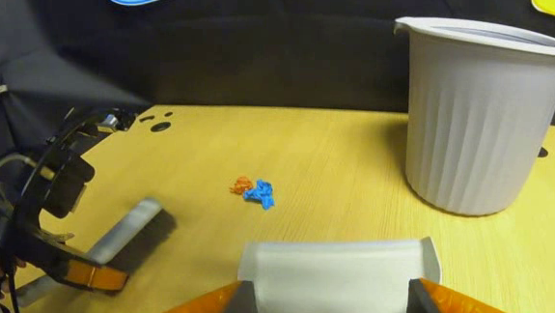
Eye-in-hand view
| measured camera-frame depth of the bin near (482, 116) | 25.2 cm |
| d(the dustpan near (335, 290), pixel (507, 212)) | 25.2 cm |
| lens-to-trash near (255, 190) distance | 42.8 cm |
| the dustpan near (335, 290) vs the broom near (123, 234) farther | The broom |
